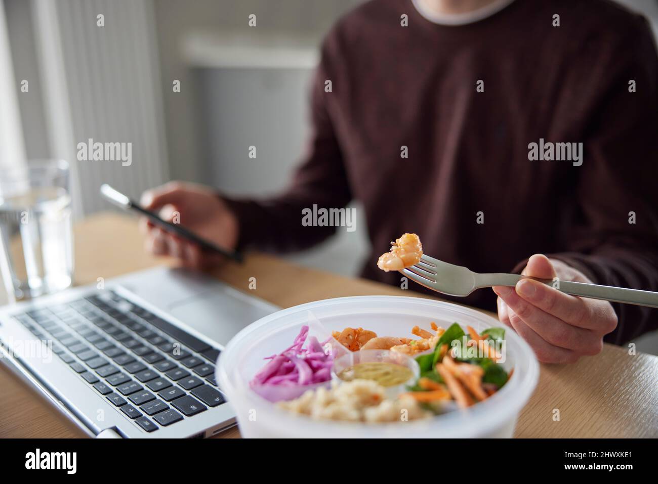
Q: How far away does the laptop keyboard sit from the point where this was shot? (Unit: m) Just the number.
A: 0.602
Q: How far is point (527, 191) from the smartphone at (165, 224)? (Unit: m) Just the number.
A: 0.364
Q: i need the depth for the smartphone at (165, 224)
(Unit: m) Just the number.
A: 0.748
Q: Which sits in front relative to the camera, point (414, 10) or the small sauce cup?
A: small sauce cup
